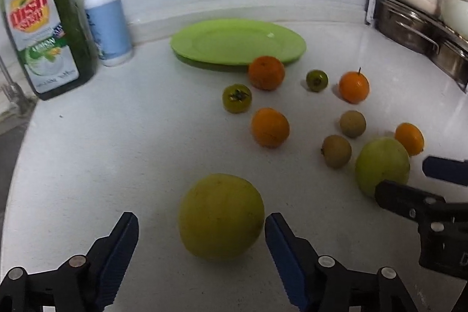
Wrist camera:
Using only one horizontal arrow key, which one, left or right, walks a crosshair from the white pump bottle @ 107,14 onto the yellow-green round fruit @ 221,214?

right

Drawing a vertical line through the green dish soap bottle @ 48,29, how many of the yellow-green round fruit @ 221,214 and the green dish soap bottle @ 48,29 lie strictly to its left in the picture: none or one?

none

Scanning the photo from top to bottom, which of the white pump bottle @ 107,14 or the yellow-green round fruit @ 221,214 would you reach first?

the white pump bottle

Would the yellow-green round fruit @ 221,214 need a longer hook than the green dish soap bottle @ 48,29 to pull it in to the camera?

no

If I flick the green dish soap bottle @ 48,29 sideways toward whichever left-or-right border of the image is farthest, does it go left or right?

right

